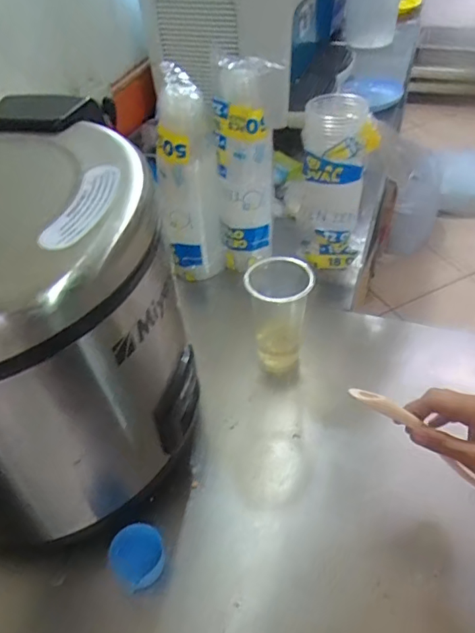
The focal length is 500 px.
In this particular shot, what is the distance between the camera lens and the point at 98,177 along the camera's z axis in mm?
460

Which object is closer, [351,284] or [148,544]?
[148,544]

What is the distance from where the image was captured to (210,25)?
111.7cm

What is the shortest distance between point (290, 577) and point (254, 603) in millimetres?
48

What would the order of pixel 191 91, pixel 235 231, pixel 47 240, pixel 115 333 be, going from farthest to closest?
1. pixel 235 231
2. pixel 191 91
3. pixel 115 333
4. pixel 47 240

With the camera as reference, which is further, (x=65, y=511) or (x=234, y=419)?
(x=234, y=419)

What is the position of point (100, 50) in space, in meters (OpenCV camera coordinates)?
(-0.328, -0.635, 1.192)

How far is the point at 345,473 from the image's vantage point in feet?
2.045

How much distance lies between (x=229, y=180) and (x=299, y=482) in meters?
0.481

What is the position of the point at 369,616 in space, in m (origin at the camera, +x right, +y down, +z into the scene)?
(0.137, 0.311, 0.517)

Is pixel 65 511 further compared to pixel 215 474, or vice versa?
pixel 215 474

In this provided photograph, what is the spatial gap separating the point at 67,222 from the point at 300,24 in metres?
1.203

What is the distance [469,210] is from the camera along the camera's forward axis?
8.312 ft

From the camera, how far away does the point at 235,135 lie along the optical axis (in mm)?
758

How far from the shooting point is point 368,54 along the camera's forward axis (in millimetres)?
1852

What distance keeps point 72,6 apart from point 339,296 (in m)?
0.886

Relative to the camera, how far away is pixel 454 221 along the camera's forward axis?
8.171ft

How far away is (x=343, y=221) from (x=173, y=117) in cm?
31.5

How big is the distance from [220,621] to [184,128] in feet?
2.039

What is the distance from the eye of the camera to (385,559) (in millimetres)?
558

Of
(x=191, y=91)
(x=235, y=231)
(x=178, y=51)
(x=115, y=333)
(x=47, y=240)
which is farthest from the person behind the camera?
(x=178, y=51)

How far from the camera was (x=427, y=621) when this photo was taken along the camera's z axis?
512 mm

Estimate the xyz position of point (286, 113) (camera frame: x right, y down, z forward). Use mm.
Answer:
(122, -504, 1239)
